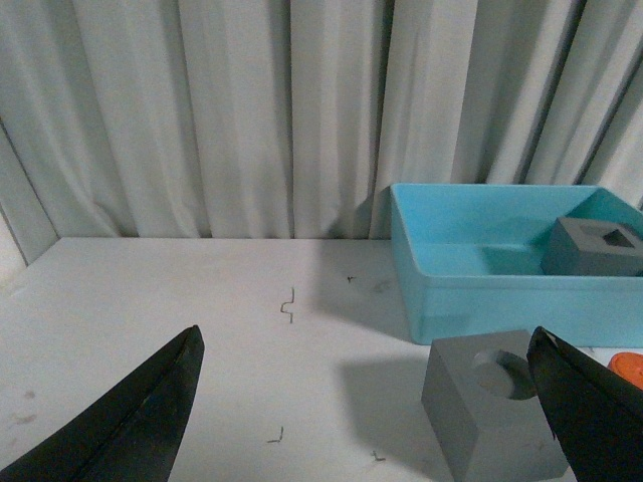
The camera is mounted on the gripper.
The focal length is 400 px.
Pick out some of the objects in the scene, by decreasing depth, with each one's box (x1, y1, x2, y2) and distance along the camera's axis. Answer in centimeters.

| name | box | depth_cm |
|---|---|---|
| gray block | [541, 218, 643, 276] | 48.3 |
| orange round object | [608, 352, 643, 390] | 32.9 |

